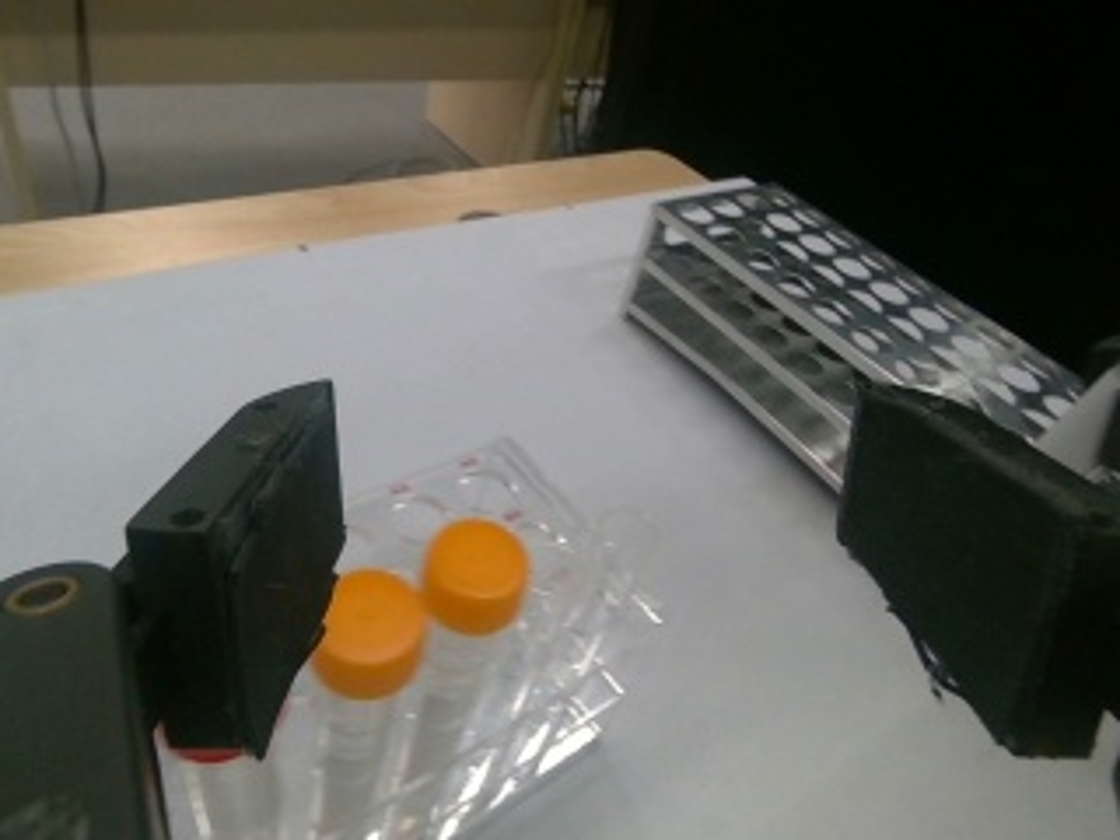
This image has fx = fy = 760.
Give your best guess for how wide the orange cap at (474, 568) is. (in meters)
Answer: Approx. 0.019 m
What is the distance between the camera and the orange cap at (474, 568)? (in meters)
Answer: Approx. 0.145 m
